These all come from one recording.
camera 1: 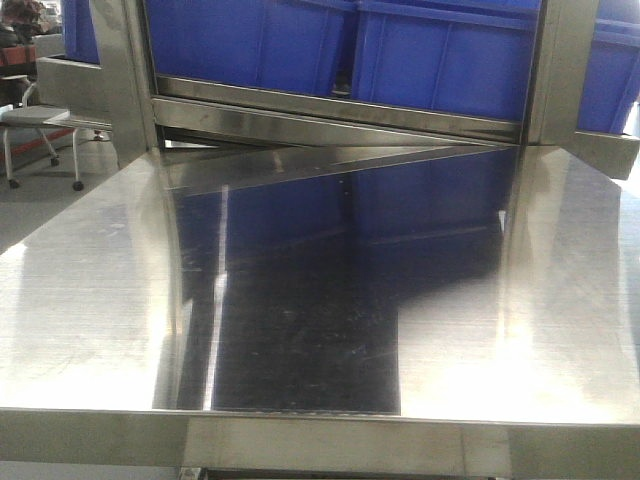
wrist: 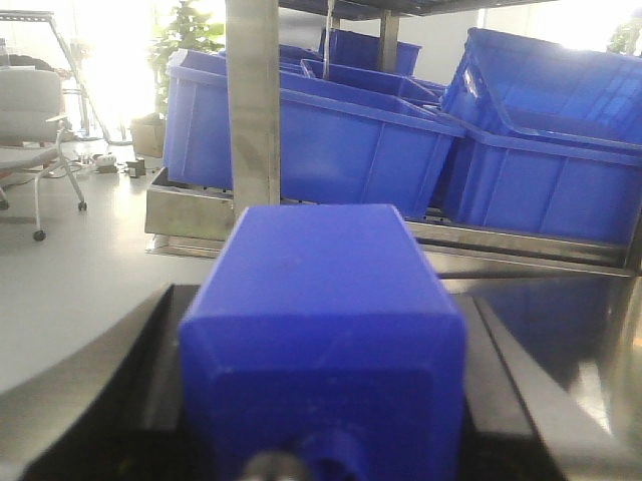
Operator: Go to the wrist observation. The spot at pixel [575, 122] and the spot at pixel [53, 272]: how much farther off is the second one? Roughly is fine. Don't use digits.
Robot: One hundred ten centimetres
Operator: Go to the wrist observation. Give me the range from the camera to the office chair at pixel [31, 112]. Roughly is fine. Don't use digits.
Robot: Two hundred seventy-four centimetres
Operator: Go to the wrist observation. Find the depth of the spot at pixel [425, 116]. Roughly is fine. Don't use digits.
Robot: Eighty-eight centimetres
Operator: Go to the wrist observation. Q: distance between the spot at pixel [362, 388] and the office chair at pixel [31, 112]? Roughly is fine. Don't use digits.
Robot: Three hundred fourteen centimetres
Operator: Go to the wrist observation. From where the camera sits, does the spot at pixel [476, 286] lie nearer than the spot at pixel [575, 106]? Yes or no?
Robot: Yes
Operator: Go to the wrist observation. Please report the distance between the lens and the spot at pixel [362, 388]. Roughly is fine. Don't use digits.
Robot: Seven centimetres
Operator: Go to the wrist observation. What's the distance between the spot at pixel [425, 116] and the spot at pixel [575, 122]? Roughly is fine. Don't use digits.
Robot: Forty-two centimetres
